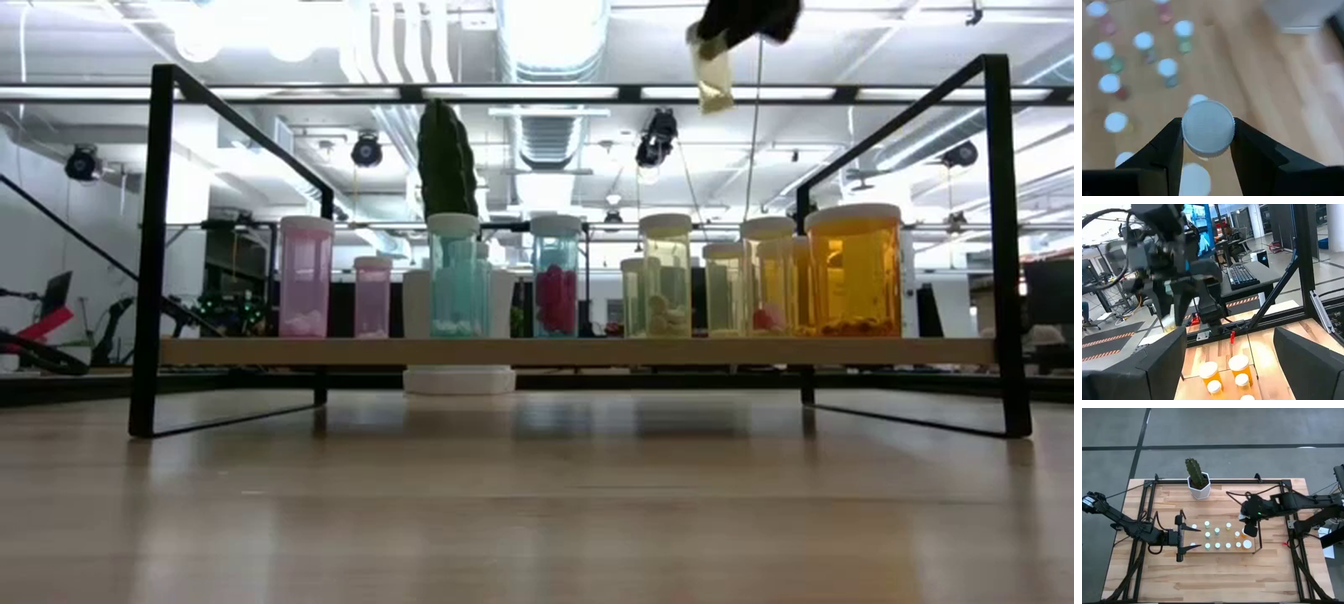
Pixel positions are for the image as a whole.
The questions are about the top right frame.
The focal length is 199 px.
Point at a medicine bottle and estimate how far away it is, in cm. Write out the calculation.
Location: (1208, 127)
Endpoints: (1188, 108), (1227, 148)
Apparent size = √((1227 − 1188)² + (148 − 108)²) = 56 px
Actual size ≈ 2.7 cm
Depth = focal length × actual size ÷ apparent size = 199 × 2.7 ÷ 56 = 9.6 cm
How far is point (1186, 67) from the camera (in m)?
0.346
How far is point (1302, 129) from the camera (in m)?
0.363
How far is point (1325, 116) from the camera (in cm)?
37.0
